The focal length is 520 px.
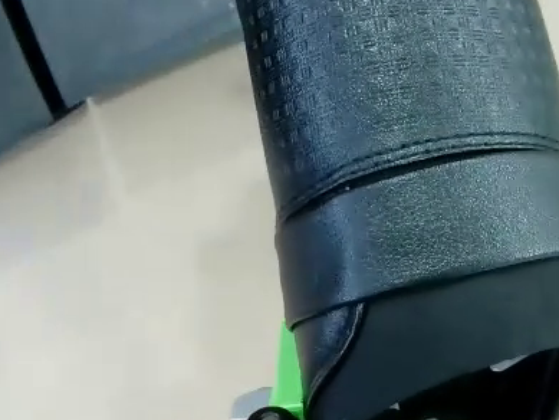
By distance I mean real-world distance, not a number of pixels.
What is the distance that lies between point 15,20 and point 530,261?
0.310m

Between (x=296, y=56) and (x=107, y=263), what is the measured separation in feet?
1.013

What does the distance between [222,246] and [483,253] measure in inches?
11.50

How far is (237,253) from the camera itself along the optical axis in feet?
1.207

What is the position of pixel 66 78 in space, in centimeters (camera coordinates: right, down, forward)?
(-12.9, -7.9, 29.2)

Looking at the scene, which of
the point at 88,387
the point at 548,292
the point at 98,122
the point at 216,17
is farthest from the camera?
the point at 88,387

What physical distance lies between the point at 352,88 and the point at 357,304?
0.133 ft

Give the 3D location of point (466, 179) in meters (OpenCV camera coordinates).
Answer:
(0.033, -0.006, 0.089)

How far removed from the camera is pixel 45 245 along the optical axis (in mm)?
375

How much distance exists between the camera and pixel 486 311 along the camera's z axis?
3.38 inches

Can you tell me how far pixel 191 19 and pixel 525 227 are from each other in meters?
0.246

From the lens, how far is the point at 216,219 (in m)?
0.366

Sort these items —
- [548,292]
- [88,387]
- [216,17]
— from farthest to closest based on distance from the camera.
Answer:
[88,387] → [216,17] → [548,292]

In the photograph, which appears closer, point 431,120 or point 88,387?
point 431,120

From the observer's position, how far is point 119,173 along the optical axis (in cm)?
36.5

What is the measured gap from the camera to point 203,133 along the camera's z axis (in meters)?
0.358

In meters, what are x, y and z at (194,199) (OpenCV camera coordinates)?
(-0.060, -0.008, 0.365)

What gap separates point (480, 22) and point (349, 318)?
0.063m

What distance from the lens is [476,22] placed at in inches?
3.70

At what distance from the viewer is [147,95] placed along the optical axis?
357 millimetres

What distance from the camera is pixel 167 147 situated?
0.361m

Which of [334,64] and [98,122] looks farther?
[98,122]
